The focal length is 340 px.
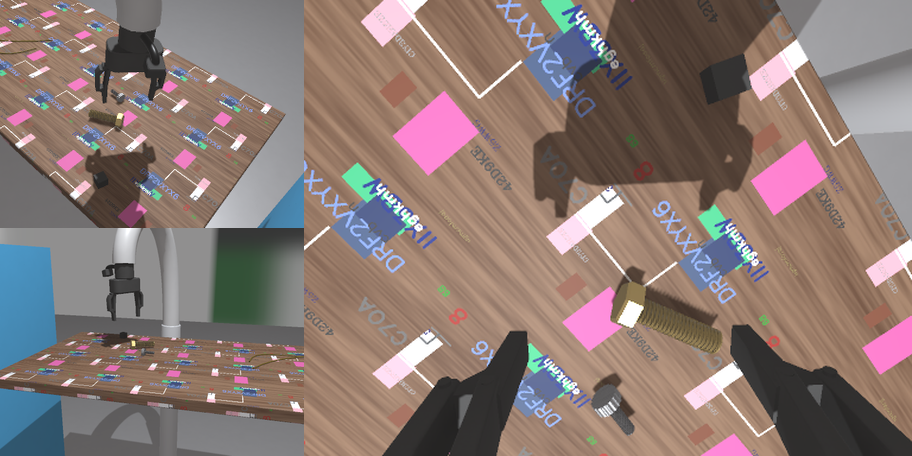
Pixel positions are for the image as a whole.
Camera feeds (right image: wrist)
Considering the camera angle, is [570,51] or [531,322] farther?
[531,322]

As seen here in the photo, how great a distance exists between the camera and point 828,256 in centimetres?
27.1

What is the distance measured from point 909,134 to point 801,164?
1.067 meters

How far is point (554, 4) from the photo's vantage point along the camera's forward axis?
0.725ft

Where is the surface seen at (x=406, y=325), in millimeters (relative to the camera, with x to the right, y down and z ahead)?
(-158, 77, 266)

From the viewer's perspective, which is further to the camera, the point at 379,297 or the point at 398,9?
the point at 379,297

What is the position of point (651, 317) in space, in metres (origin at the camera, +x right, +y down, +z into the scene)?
(0.032, 0.066, 0.250)

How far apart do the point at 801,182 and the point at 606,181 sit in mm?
148

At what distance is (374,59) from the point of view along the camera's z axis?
223 millimetres

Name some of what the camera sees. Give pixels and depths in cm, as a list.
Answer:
- cube [726,78]: 21.6 cm
- bolt [662,320]: 24.8 cm

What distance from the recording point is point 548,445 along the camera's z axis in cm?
29.8

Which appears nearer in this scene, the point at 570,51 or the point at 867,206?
the point at 570,51

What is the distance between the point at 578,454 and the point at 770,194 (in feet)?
0.905

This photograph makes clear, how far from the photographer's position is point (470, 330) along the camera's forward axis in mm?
269

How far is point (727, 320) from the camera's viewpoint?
27.9cm

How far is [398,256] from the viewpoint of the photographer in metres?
0.253

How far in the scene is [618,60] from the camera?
230mm

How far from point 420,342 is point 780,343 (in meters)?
0.297
